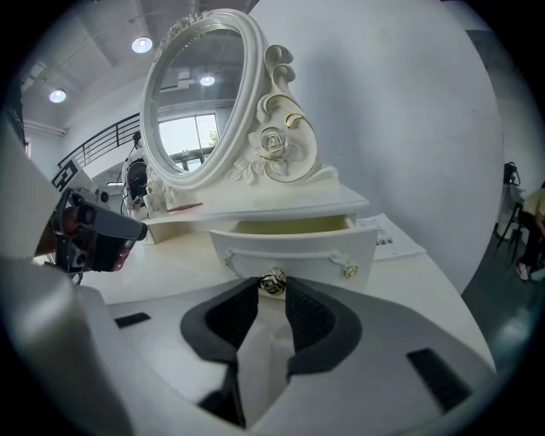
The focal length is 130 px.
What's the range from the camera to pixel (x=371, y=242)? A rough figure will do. Around 4 in
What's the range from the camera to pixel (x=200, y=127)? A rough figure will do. Around 118 in
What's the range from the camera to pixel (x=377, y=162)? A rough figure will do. Around 13 in
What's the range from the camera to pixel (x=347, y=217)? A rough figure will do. Around 5 in
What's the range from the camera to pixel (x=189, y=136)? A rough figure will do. Around 115 in
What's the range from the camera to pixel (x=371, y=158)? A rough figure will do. Around 14 in
